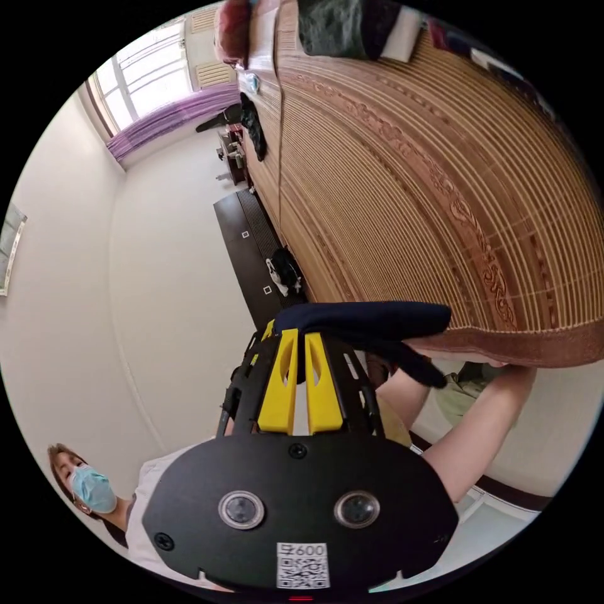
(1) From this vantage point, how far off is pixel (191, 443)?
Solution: Roughly 173.5 cm.
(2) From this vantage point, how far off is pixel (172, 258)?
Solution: Roughly 200.3 cm.
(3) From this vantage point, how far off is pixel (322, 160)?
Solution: Roughly 52.3 cm.
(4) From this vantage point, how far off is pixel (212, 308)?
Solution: Roughly 200.8 cm.
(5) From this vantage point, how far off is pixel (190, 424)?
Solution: Roughly 177.8 cm.
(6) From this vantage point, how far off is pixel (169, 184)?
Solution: Roughly 207.7 cm.
